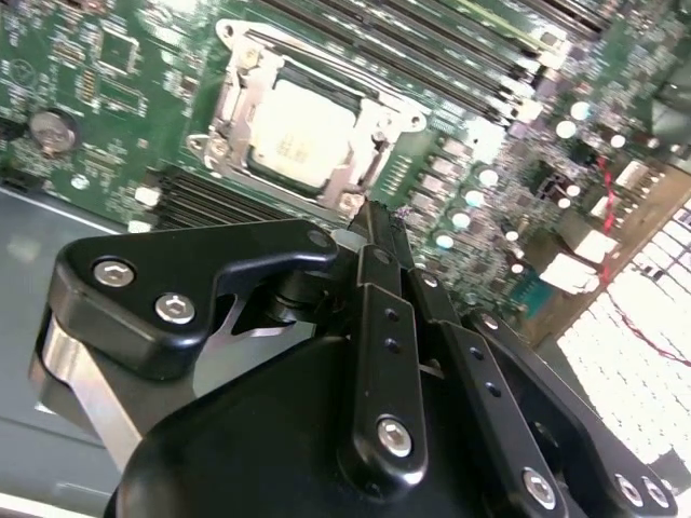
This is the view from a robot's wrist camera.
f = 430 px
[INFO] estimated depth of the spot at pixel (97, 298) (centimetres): 6.7
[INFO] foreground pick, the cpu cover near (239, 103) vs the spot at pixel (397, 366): spot at pixel (397, 366)
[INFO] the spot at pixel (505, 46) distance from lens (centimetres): 18.7
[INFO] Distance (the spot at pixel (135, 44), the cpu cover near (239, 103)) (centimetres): 5.3
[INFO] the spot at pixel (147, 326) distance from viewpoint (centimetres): 6.7
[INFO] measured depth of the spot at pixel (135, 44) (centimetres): 19.3
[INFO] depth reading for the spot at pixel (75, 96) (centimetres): 20.5
